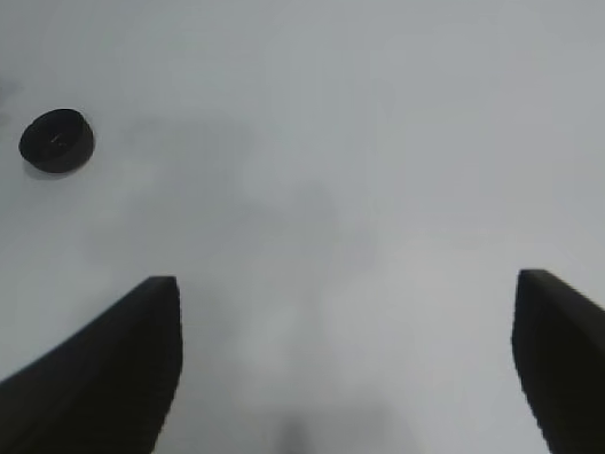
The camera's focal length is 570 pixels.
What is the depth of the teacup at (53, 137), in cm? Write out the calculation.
Physical size ≈ 5.0 cm
Endpoints: (42, 114), (70, 171)
Size in pixels = sqrt((70 - 42)^2 + (171 - 114)^2) = 64 px
Depth = focal length * physical size / size in pixels = 570 * 5.0 / 64 = 44.5 cm
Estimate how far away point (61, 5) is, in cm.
53.2
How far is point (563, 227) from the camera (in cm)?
37.1
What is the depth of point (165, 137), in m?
0.438
